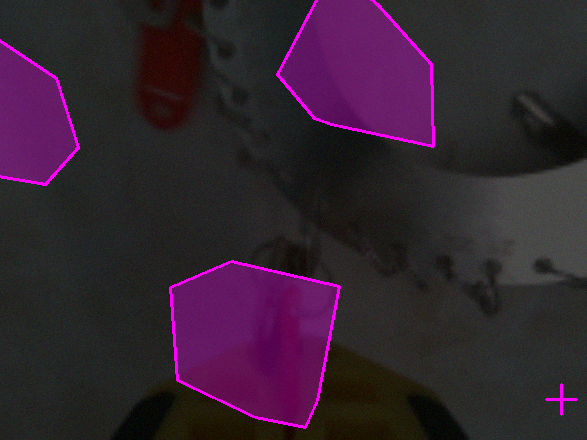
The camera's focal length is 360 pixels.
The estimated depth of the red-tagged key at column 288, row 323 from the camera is 6.4 cm.
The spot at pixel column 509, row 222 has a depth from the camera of 9.4 cm.
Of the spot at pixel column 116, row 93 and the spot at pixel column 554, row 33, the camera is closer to the spot at pixel column 554, row 33.
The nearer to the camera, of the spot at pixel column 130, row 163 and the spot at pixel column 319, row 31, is the spot at pixel column 319, row 31.
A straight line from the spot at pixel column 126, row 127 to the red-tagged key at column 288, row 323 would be 10.3 cm long.
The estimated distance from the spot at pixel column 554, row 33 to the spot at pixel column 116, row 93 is 13.3 cm.
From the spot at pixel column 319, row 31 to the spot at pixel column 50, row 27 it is 9.3 cm.
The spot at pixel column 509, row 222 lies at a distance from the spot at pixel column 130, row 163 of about 12.6 cm.
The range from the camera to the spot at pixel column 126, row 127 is 13.0 cm.
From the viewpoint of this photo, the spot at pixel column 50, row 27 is 12.2 cm away.
